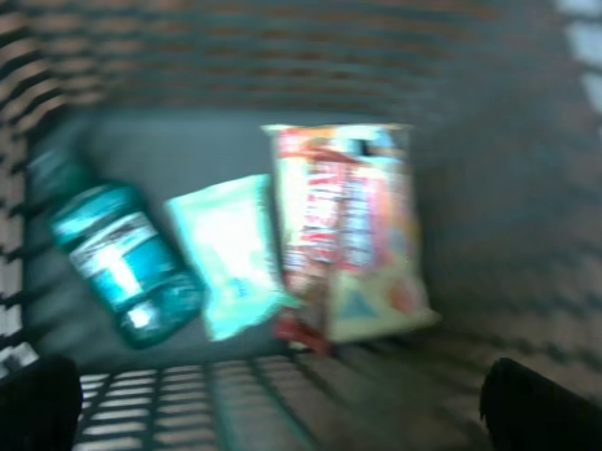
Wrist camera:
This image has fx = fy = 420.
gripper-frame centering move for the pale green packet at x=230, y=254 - 4.2 cm left, 10.6 cm down.
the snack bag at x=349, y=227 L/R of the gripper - Right.
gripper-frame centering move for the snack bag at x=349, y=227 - 6.4 cm right, 9.1 cm down.
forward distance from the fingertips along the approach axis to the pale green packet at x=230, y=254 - 25.1 cm.
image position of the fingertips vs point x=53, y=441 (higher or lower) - Higher.
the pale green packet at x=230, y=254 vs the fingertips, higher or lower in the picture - Higher.
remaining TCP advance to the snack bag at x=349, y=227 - 27.5 cm.
